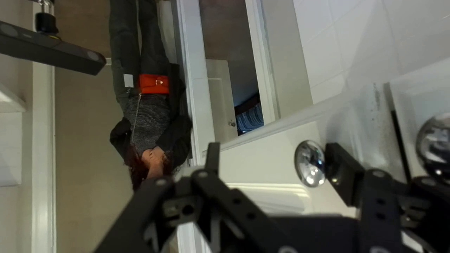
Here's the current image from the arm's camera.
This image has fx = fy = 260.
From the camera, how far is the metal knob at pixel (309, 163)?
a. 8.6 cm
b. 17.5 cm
b
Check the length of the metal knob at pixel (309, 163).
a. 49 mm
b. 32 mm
b
